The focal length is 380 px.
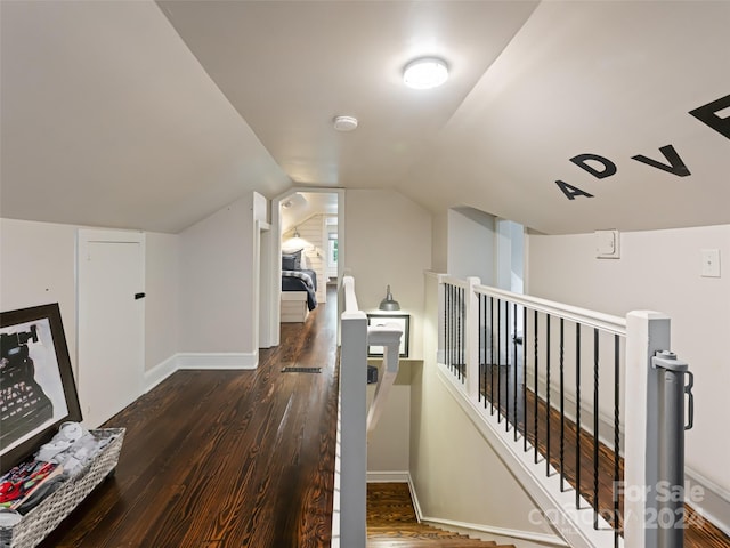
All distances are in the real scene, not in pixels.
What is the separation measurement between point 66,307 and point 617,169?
315cm

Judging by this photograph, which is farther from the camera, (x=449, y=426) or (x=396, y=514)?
(x=396, y=514)

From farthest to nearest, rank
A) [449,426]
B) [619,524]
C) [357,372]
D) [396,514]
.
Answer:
1. [396,514]
2. [449,426]
3. [619,524]
4. [357,372]

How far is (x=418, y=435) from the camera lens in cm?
480

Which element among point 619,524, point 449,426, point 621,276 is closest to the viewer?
point 619,524

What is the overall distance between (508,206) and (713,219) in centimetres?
145

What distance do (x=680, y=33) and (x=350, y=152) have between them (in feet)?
7.41

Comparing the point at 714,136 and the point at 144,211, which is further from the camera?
the point at 144,211

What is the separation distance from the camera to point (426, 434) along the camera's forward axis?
4402 millimetres

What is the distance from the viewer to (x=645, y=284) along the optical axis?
2180 millimetres

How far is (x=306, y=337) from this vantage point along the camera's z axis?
17.8 feet

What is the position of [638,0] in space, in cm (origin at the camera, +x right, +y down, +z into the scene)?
(79, -79, 109)

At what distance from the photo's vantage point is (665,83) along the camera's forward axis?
128 centimetres

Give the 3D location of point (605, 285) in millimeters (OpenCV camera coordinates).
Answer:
(1596, 80, 2500)

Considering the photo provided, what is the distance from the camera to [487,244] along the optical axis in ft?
14.6

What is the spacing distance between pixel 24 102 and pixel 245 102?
1.00 metres

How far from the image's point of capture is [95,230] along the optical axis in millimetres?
2506

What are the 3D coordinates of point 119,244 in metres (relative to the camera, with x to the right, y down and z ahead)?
(-1.83, -0.22, 2.80)

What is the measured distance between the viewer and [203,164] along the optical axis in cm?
267

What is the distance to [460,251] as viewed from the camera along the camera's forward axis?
430 centimetres

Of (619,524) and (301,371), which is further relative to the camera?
(301,371)

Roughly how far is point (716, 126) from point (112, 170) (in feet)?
8.77

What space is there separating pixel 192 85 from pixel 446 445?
3574 millimetres
